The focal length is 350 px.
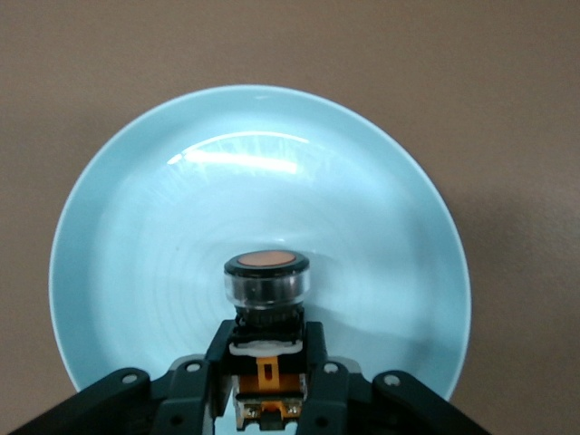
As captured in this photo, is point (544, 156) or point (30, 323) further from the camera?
point (30, 323)

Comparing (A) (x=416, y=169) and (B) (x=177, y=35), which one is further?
(B) (x=177, y=35)

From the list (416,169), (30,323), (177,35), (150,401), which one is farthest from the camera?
(30,323)

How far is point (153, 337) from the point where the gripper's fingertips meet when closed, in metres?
0.059

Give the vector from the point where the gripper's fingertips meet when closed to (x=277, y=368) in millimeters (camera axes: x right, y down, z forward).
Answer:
(5, -8, -35)

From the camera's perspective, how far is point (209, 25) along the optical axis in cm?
16.1

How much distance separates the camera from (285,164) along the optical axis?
154mm

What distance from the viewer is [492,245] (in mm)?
156

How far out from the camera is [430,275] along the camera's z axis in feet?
0.487

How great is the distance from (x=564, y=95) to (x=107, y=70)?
8.14 inches

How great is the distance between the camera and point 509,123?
0.151 meters

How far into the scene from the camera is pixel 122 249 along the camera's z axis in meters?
0.167

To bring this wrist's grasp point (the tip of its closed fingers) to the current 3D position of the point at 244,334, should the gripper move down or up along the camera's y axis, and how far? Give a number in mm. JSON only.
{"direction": "up", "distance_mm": 20}

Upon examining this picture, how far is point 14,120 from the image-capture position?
177 millimetres

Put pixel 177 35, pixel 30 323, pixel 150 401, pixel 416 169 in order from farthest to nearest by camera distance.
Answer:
1. pixel 30 323
2. pixel 177 35
3. pixel 416 169
4. pixel 150 401

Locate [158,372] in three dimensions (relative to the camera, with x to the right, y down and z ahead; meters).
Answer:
(-0.067, 0.075, 0.173)

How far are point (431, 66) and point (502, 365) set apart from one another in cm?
13.9

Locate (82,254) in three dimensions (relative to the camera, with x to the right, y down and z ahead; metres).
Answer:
(-0.099, 0.016, 0.165)

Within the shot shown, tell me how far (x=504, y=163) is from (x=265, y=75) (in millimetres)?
113

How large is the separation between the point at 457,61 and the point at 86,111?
175 mm

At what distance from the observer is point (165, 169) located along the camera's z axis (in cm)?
16.0

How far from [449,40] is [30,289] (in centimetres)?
23.9

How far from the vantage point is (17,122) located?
0.177 m

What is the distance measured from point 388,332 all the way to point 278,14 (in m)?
0.151

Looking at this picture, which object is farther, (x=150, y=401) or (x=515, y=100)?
(x=515, y=100)

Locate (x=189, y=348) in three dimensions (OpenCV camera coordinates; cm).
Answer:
(-5.0, 6.2, 17.0)

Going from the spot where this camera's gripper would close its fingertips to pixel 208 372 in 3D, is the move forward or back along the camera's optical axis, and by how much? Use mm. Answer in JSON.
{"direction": "back", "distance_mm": 50}
